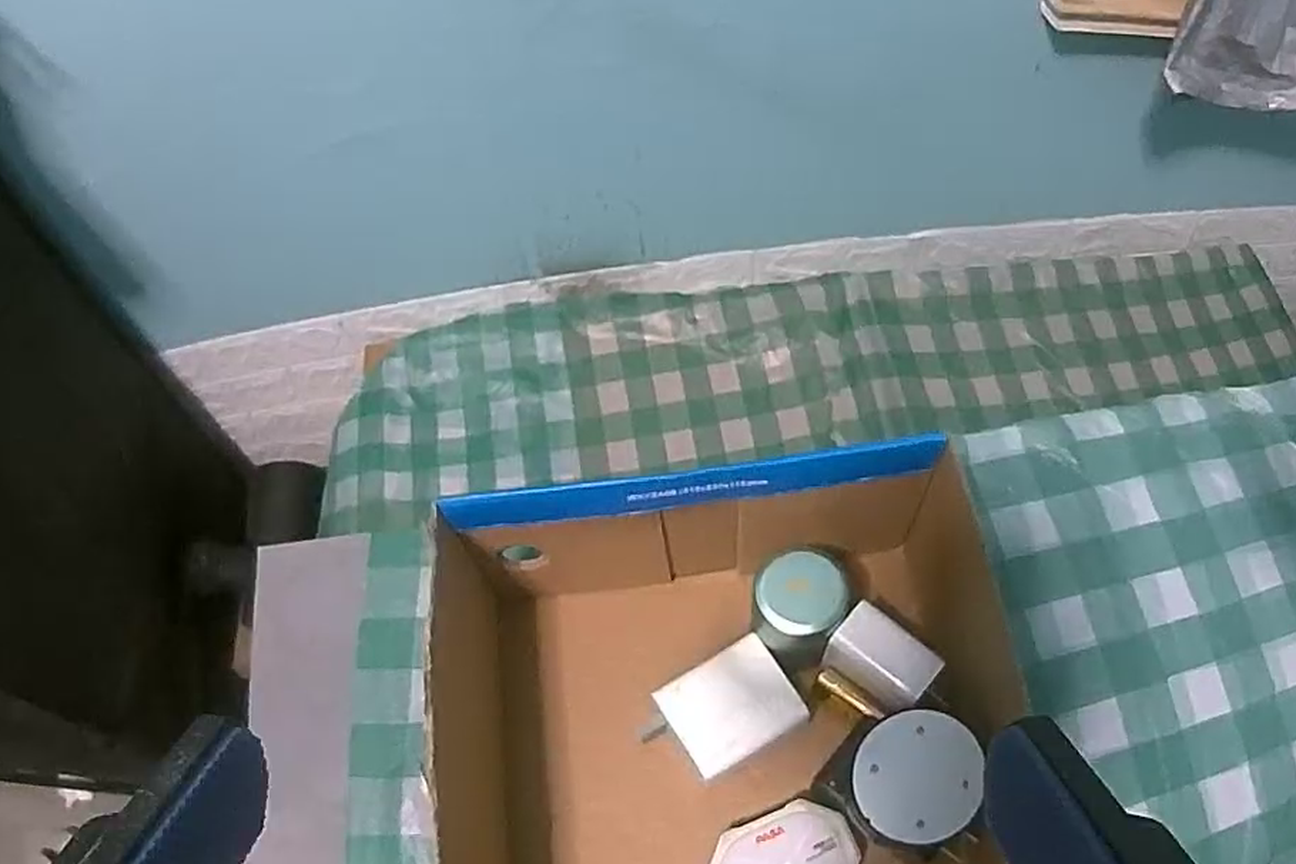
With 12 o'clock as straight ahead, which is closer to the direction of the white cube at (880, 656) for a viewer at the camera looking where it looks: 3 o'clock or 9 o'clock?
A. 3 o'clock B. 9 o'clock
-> A
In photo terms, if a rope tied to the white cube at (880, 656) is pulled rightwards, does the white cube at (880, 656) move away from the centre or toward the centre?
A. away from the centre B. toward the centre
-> A
